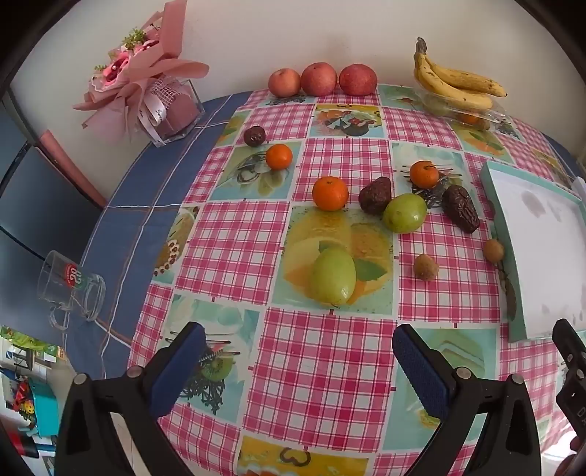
| depth of the spot at pixel column 307, row 203 (meters) | 0.252 |
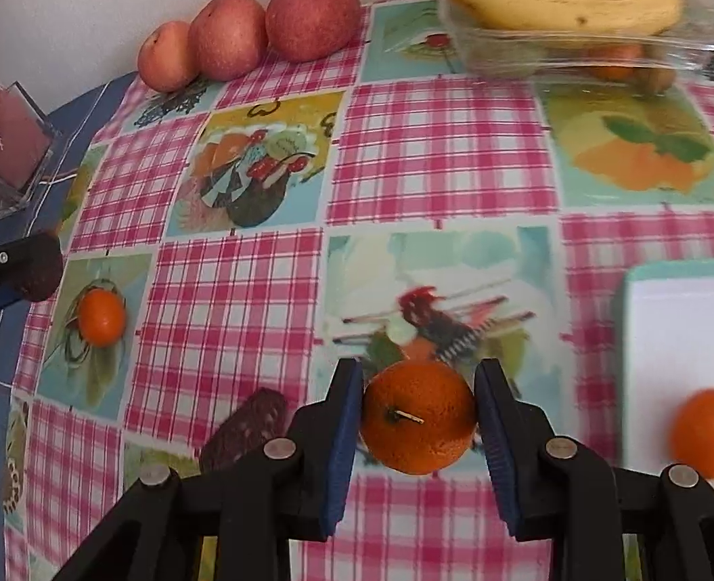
| depth of the spot at pixel column 297, row 79 (meters) | 0.295 |
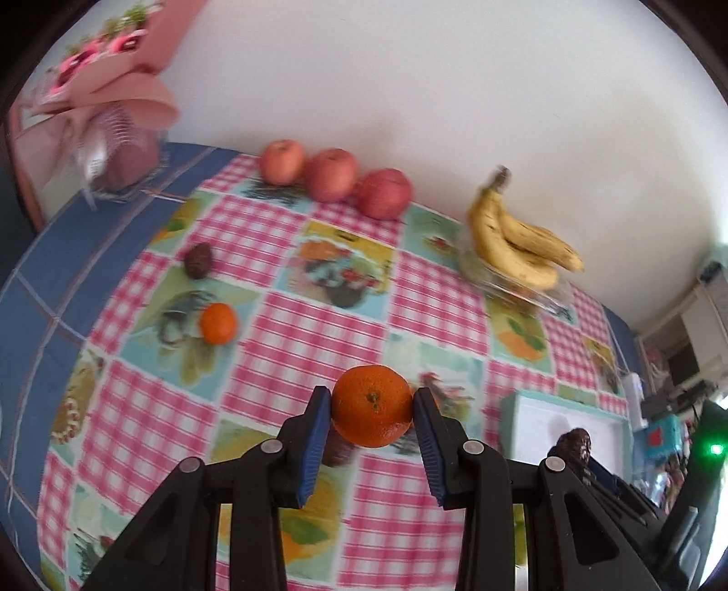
| depth of the spot at pixel column 388, row 399 (meters) | 0.113 |
